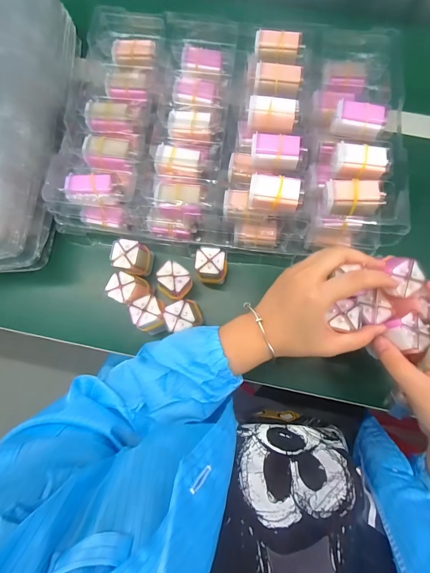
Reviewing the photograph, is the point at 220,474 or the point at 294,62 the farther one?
the point at 294,62

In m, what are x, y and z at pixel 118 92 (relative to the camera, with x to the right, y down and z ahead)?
(-0.128, -0.261, 0.414)

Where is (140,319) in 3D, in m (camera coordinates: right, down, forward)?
(-0.081, 0.035, 0.362)

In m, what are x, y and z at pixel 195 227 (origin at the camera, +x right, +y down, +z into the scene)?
(-0.024, -0.081, 0.419)

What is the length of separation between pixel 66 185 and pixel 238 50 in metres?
0.28

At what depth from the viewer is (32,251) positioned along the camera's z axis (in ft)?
1.34

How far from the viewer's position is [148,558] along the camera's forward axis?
0.556 feet

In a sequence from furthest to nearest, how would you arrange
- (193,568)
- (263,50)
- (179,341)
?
(263,50) → (179,341) → (193,568)

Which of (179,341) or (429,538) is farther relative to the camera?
(179,341)

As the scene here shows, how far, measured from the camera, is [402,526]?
0.22 metres

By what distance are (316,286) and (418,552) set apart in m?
0.18

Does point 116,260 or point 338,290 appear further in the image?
point 116,260

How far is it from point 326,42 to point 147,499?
522 millimetres

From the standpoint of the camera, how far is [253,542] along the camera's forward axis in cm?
20.2

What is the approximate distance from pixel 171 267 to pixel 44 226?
18.7 centimetres

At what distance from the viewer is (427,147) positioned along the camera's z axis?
1.487ft

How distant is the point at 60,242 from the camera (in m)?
0.53

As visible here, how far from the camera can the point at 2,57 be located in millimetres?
386

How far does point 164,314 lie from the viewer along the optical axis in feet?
1.19

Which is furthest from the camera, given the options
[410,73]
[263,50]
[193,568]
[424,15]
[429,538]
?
[424,15]

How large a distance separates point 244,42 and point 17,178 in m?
0.33

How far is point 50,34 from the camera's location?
42.9 cm
